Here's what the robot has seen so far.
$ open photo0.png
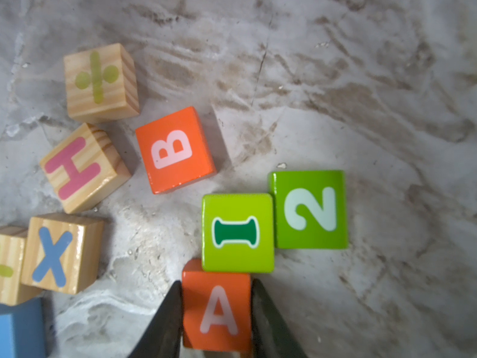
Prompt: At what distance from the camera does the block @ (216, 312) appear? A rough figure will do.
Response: 84 mm.

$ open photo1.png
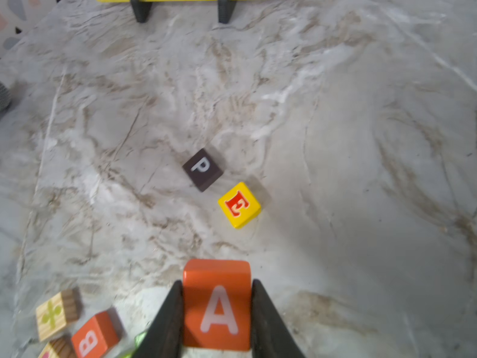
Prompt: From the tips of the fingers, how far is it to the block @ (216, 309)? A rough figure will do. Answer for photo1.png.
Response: 11 mm.

